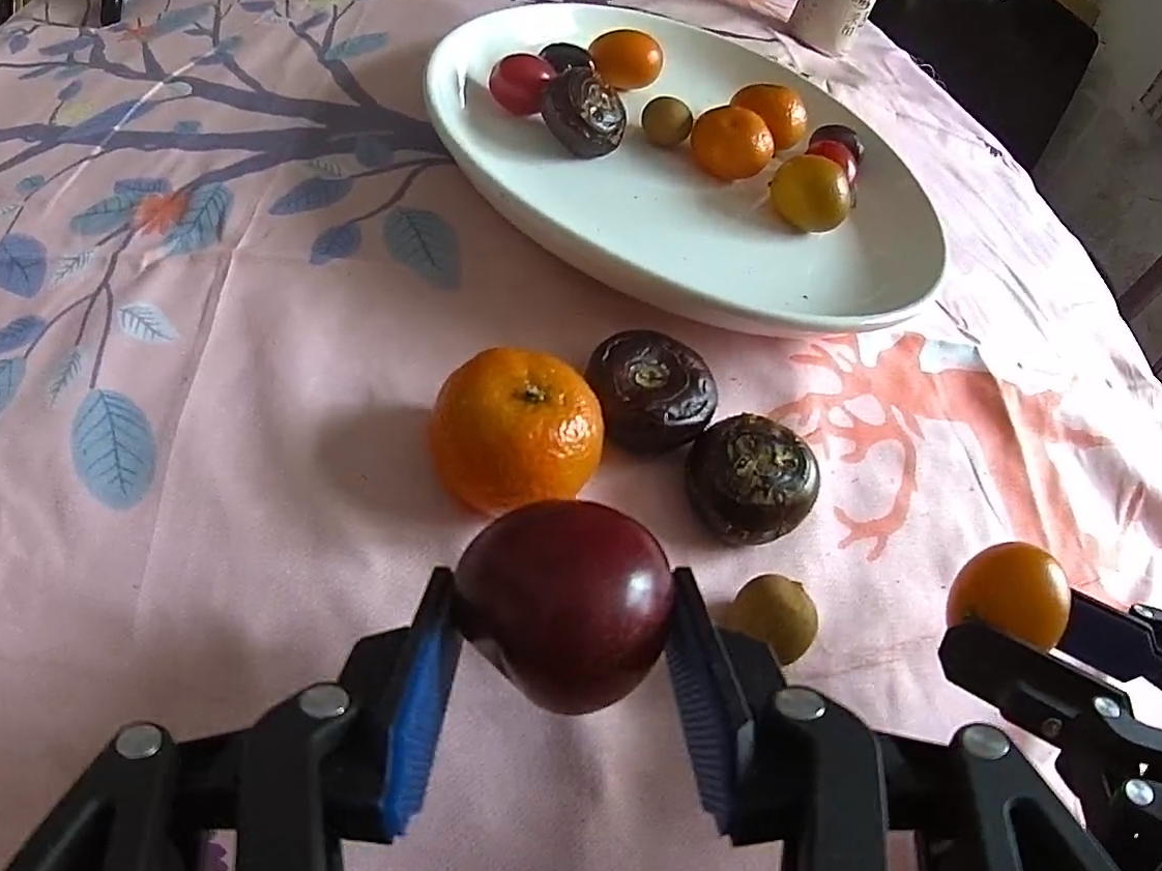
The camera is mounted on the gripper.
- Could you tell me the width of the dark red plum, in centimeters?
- About 3.9 centimetres
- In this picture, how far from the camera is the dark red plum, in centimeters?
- About 10.0 centimetres
